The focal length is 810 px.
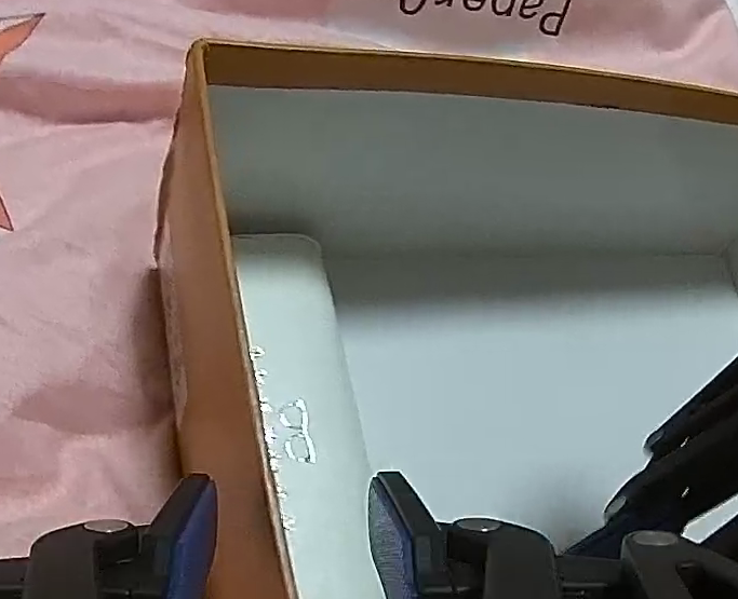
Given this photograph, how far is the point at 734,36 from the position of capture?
0.491 m

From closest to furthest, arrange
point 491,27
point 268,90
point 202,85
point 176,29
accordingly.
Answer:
point 202,85 → point 268,90 → point 176,29 → point 491,27

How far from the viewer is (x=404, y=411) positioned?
307 mm

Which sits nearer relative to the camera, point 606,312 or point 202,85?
point 202,85

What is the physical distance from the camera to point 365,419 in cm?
30.0

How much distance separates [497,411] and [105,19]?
248 millimetres

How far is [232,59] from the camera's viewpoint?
22.4cm

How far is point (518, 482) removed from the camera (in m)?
0.307

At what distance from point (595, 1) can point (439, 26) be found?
0.103 metres

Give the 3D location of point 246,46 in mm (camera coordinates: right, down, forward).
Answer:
(-34, -73, 222)

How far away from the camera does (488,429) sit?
0.315 m

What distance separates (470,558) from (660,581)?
0.031m

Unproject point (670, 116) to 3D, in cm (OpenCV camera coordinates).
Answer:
(11.9, -7.1, 29.7)

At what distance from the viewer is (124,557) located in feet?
0.339

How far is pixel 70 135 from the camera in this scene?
1.052 feet

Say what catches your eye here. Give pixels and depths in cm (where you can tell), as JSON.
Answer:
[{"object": "white glasses case", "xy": [302, 358]}, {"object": "orange box", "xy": [507, 78], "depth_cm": 26.0}]

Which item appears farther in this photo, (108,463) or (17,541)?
(108,463)

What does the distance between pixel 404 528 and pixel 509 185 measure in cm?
21.4
